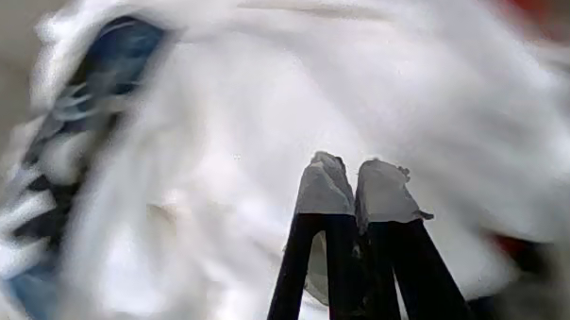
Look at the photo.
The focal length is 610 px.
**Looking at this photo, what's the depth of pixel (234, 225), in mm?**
The camera is 318 mm from pixel (234, 225).

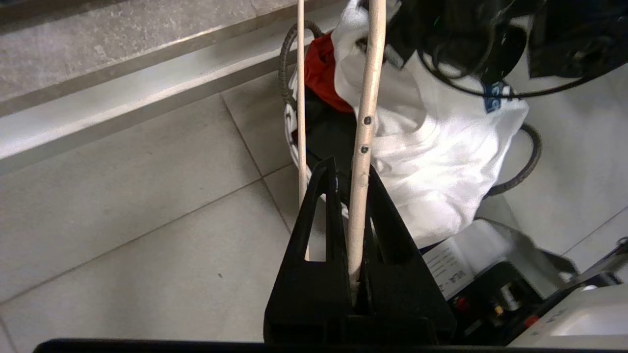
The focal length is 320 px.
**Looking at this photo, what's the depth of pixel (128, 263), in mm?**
The camera is 729 mm from pixel (128, 263).

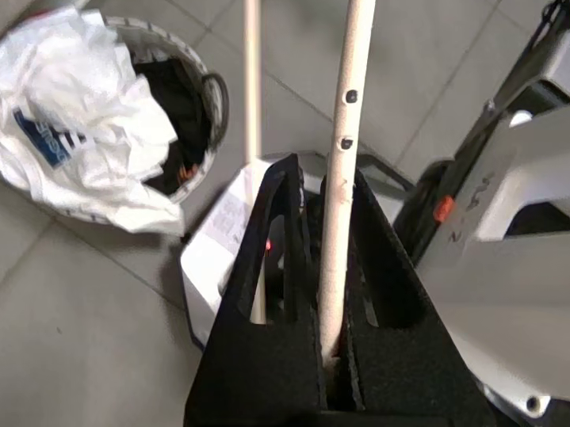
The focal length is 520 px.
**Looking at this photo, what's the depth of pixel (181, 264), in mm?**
The camera is 991 mm from pixel (181, 264).

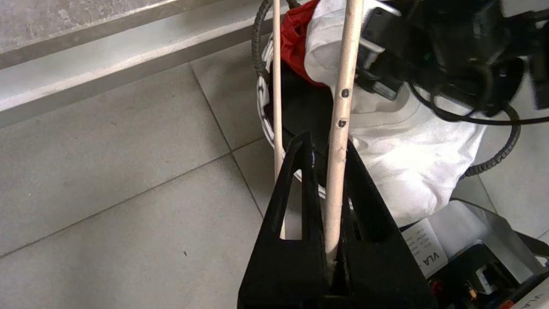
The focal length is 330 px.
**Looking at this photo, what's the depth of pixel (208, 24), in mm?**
The camera is 710 mm from pixel (208, 24).

